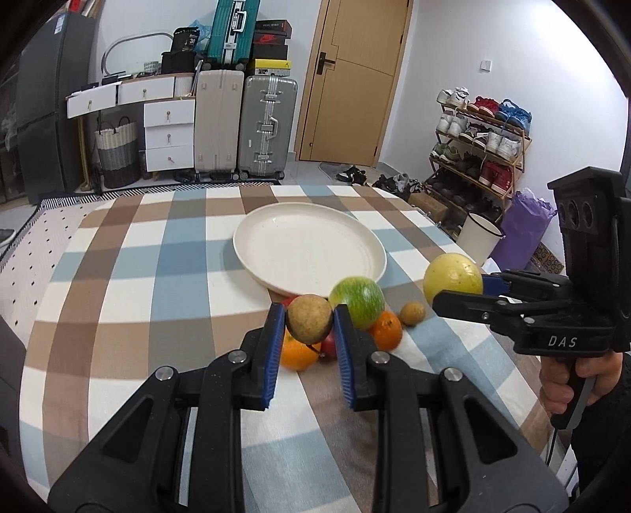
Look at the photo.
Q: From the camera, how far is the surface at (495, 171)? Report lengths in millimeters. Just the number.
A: 1307
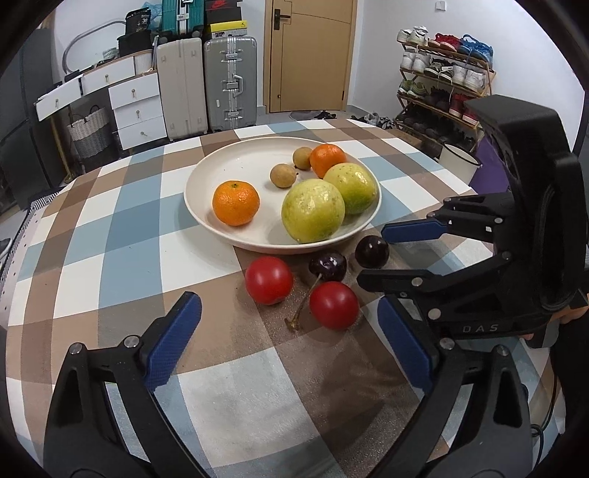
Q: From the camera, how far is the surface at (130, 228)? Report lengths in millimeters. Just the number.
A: 235
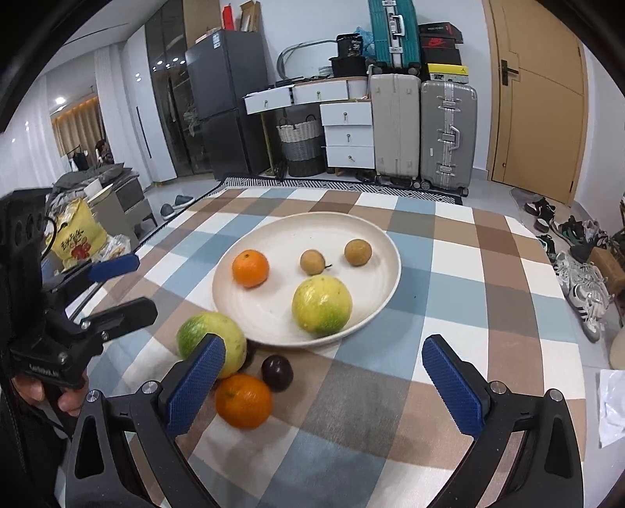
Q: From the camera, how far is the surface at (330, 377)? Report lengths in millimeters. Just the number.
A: 196
